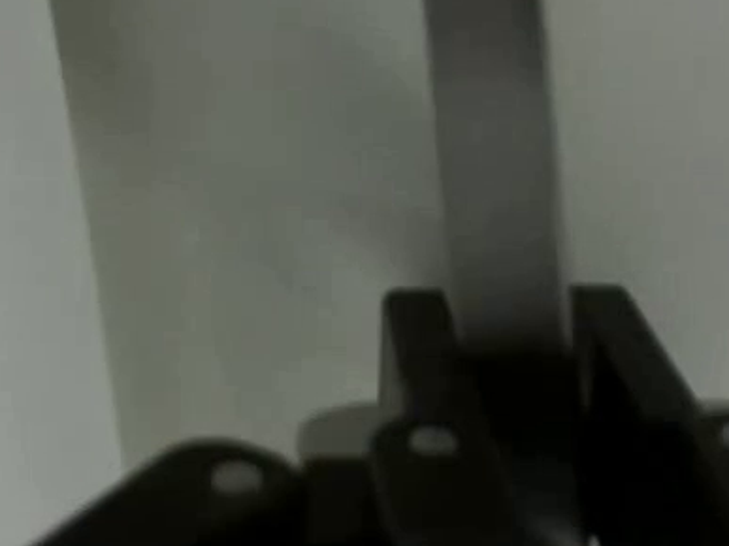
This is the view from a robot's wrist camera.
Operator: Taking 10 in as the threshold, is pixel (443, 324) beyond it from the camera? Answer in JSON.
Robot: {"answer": false}
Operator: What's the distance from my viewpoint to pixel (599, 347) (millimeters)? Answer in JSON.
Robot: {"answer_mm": 153}
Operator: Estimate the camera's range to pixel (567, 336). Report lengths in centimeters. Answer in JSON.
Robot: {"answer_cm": 15.7}
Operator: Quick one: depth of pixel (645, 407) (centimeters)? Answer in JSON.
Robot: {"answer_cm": 14.0}
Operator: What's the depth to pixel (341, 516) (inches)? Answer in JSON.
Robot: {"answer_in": 4.9}
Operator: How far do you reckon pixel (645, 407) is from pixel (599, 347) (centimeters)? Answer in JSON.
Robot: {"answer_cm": 1.5}
